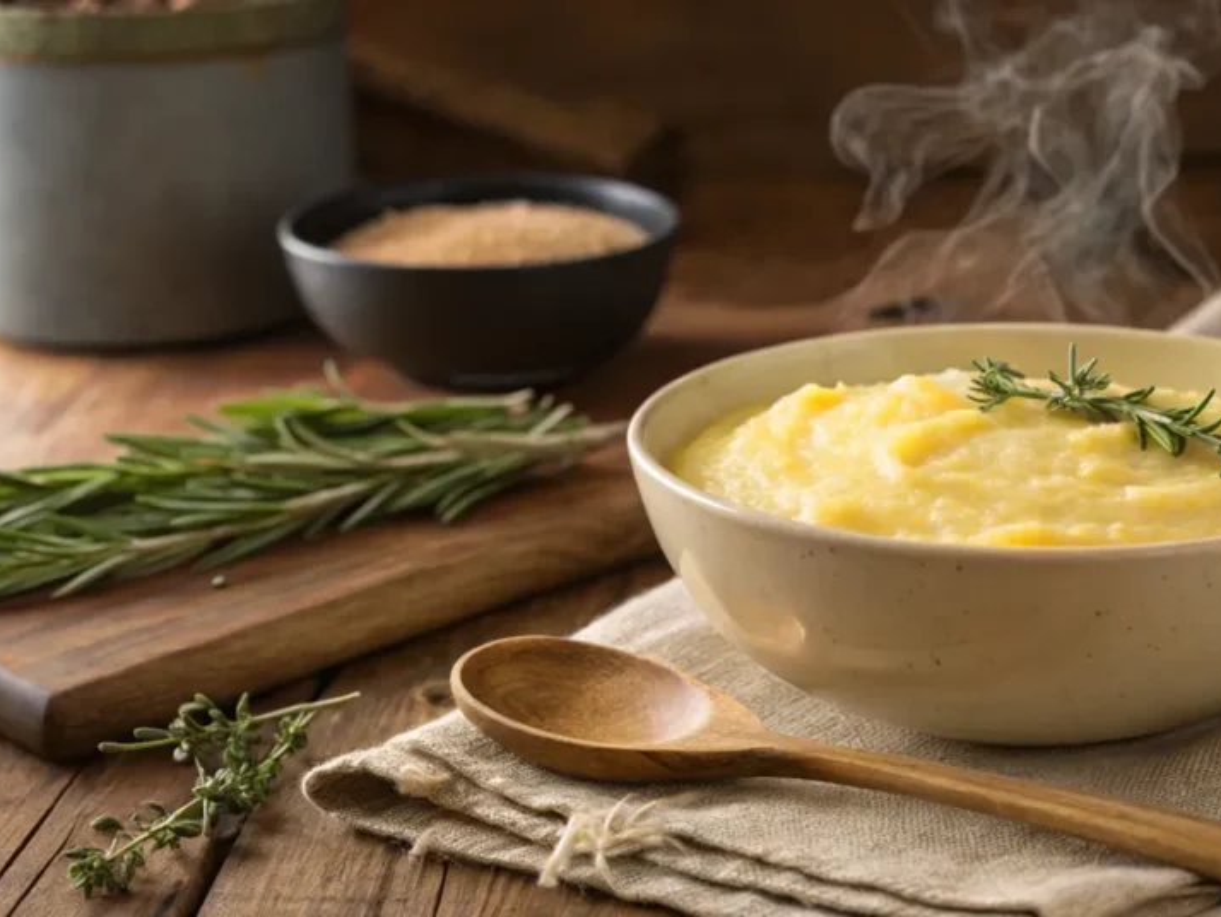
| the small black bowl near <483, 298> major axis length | 105 mm |
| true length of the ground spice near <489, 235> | 94 mm |
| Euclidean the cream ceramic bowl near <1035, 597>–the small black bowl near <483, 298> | 313 mm |
